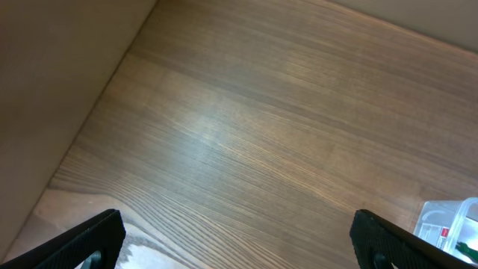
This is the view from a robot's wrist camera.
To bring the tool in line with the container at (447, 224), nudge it right.
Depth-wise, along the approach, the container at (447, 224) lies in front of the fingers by 6.9 in.
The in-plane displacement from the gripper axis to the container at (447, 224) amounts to 11.4 in right and 7.4 in down.
